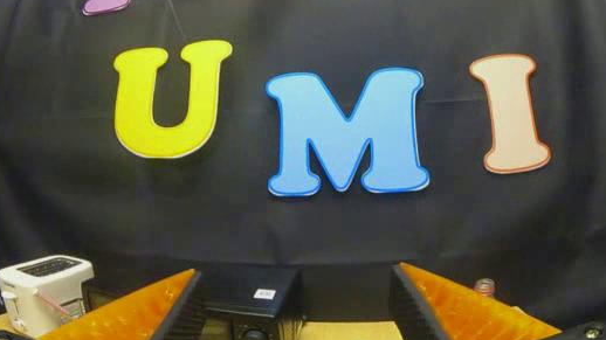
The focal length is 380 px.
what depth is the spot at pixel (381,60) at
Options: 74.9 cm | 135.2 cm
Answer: 74.9 cm
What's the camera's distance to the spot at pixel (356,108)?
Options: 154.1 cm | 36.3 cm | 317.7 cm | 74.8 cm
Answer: 74.8 cm
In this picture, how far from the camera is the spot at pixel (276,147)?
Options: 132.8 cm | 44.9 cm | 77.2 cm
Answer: 77.2 cm
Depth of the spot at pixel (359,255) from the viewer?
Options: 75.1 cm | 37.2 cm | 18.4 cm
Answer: 75.1 cm
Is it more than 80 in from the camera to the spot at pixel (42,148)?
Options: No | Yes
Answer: No
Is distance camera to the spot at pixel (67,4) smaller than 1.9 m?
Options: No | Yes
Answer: Yes
